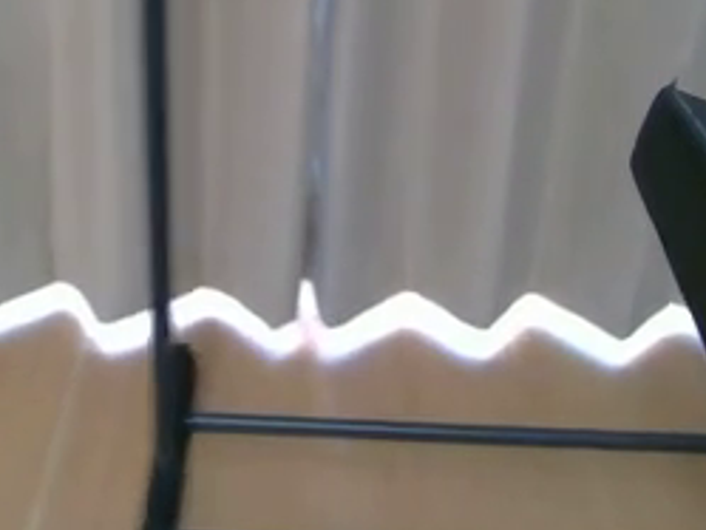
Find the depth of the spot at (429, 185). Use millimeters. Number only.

1100

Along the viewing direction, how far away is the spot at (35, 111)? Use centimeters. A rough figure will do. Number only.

103

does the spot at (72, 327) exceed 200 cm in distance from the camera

no

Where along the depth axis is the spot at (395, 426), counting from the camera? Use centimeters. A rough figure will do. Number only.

108

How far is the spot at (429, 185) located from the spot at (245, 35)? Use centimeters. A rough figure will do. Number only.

28

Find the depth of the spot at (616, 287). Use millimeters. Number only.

1167

